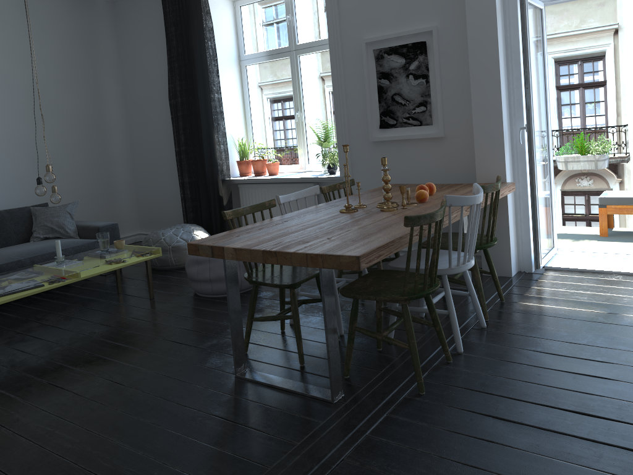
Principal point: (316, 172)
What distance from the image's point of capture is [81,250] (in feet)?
16.4

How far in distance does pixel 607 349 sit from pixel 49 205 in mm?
5490

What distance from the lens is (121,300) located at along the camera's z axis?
4367 millimetres

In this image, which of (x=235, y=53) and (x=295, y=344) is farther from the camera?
(x=235, y=53)

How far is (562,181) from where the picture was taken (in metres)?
11.7

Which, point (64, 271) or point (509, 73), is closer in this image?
point (509, 73)

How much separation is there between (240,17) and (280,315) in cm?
411

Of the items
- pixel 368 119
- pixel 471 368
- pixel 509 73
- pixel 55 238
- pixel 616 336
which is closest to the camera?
pixel 471 368

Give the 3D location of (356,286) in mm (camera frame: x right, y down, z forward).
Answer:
(197, 562, 2685)

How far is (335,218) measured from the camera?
10.3ft

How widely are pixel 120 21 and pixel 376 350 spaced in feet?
17.6

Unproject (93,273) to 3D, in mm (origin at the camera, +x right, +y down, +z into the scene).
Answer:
(-1576, 710, 3849)

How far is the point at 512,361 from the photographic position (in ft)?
8.86

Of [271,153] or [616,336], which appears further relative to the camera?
[271,153]

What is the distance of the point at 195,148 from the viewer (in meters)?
5.96

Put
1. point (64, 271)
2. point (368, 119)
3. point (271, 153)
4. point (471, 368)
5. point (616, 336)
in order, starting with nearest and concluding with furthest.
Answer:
point (471, 368)
point (616, 336)
point (368, 119)
point (271, 153)
point (64, 271)

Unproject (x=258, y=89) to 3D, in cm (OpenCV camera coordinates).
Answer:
(-65, -93, 615)

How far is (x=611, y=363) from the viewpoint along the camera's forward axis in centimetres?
260

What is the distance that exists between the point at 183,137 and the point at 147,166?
950 millimetres

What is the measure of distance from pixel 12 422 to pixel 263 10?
4.60 meters

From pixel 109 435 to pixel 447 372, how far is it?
157 cm

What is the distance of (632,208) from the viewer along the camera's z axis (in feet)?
16.0

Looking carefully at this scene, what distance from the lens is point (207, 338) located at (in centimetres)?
337
